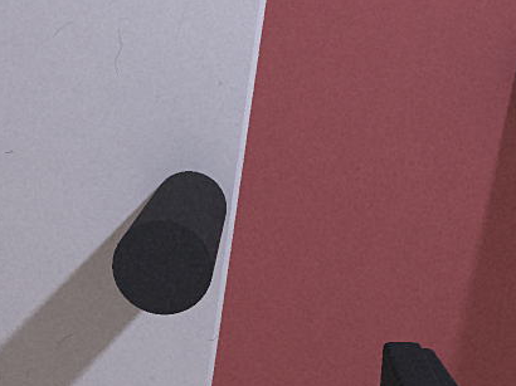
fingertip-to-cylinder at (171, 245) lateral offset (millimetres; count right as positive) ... -9
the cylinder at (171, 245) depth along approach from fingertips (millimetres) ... 60
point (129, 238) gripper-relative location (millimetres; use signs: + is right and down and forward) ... (-21, -10, +60)
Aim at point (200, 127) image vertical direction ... up
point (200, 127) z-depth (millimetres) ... 243
